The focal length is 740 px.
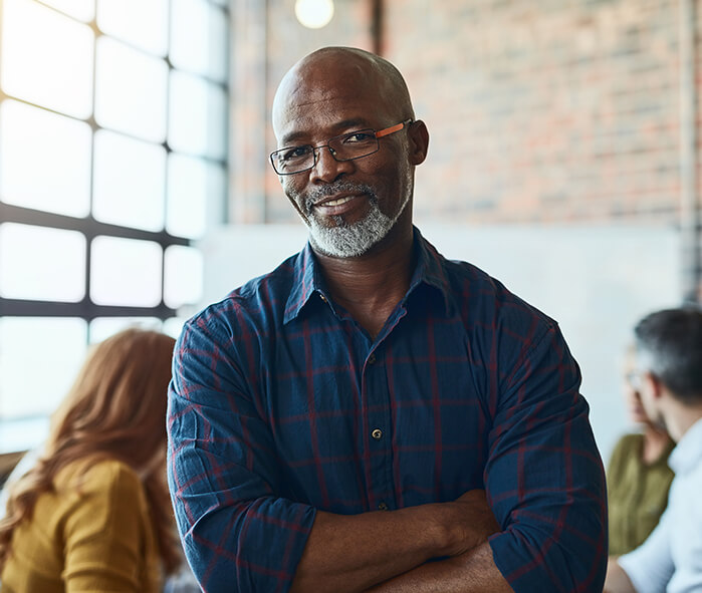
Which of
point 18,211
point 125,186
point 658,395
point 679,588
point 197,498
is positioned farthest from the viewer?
point 125,186

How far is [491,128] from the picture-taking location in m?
4.48

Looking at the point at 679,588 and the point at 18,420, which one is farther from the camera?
the point at 18,420

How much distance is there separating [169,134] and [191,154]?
23 centimetres

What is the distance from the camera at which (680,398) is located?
77.5 inches

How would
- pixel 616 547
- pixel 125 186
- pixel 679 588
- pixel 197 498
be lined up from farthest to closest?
pixel 125 186, pixel 616 547, pixel 679 588, pixel 197 498

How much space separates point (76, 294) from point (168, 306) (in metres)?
0.72

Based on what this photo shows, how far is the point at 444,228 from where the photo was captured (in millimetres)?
3715

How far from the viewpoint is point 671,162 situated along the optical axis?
3.94m

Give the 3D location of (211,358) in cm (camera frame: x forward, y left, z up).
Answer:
(120, 23, -10)

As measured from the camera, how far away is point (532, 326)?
1.23 metres

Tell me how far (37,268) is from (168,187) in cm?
114

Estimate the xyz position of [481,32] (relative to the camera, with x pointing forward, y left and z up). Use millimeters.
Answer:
(4547, -802, 1622)

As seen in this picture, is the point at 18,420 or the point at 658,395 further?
the point at 18,420

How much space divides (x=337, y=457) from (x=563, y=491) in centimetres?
35

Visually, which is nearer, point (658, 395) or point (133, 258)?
point (658, 395)

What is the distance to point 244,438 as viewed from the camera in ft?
3.76

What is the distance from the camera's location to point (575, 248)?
11.5 ft

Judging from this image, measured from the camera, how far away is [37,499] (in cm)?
173

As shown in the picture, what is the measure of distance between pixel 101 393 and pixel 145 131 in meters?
2.89

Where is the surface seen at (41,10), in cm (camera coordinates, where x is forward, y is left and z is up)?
(372, 156, 144)

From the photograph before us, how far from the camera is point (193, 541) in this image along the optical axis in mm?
1099

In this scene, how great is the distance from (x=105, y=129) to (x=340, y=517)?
139 inches
